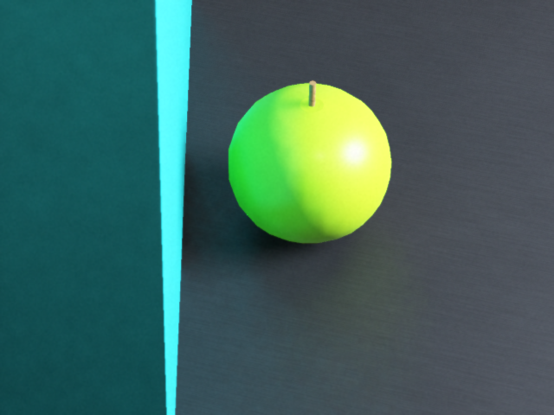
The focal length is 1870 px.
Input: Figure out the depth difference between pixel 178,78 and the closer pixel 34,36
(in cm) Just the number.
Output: 18
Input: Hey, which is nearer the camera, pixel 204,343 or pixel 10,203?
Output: pixel 10,203
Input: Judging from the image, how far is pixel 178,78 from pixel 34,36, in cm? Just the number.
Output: 18
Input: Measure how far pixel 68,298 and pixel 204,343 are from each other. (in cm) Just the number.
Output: 14
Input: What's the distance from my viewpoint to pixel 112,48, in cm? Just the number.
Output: 48
